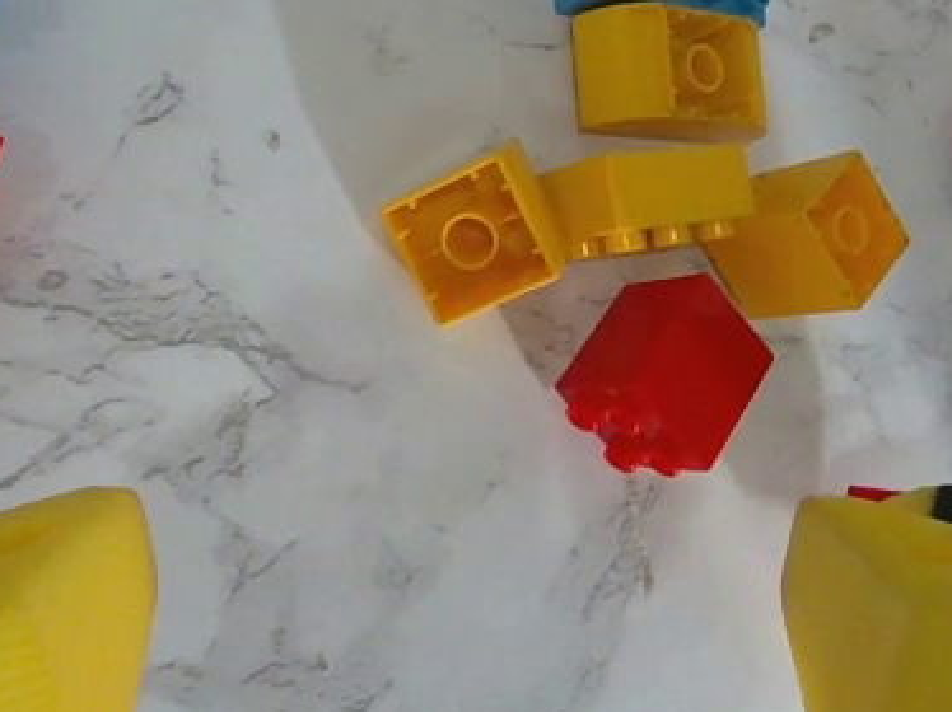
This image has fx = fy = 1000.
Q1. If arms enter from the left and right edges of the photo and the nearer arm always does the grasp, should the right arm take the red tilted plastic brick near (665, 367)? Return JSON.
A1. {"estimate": "yes"}

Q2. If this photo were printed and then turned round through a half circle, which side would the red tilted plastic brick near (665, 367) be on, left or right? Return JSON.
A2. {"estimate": "left"}

